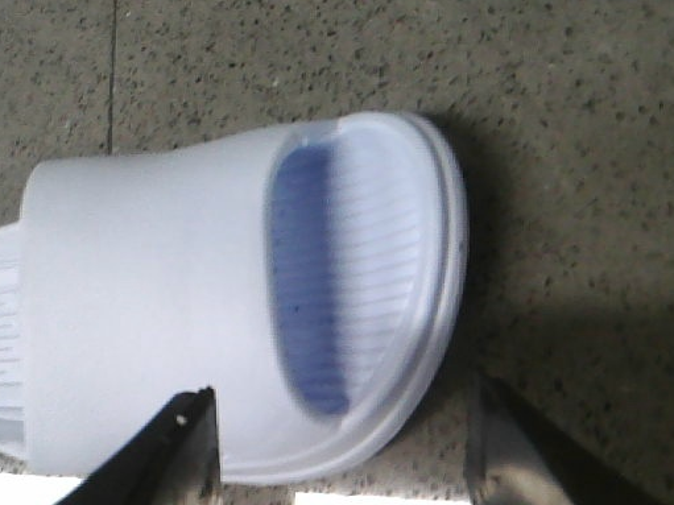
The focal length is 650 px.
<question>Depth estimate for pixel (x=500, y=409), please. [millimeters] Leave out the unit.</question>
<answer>99</answer>
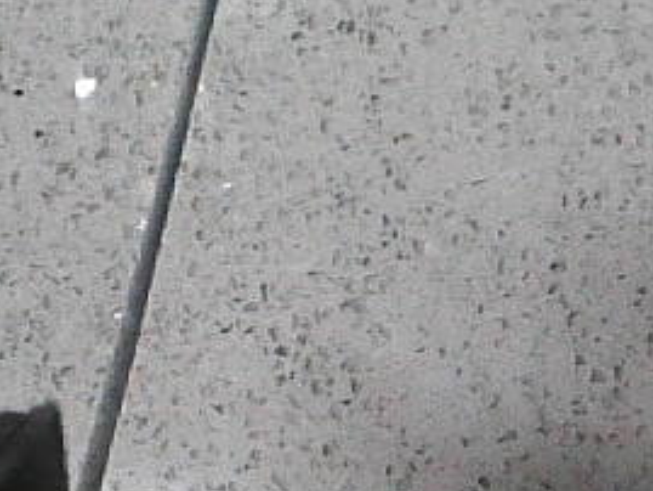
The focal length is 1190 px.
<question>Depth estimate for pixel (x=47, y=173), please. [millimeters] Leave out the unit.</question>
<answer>253</answer>
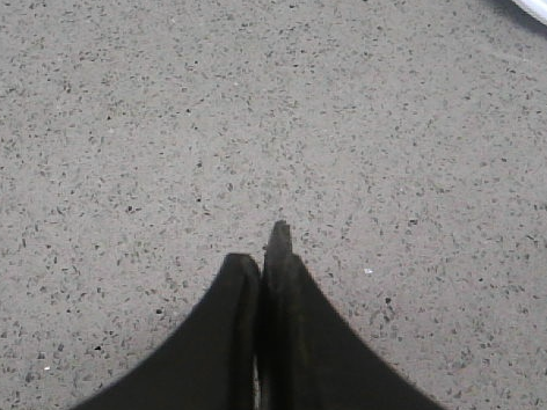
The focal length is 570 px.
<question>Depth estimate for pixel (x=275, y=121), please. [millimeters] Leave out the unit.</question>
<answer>297</answer>
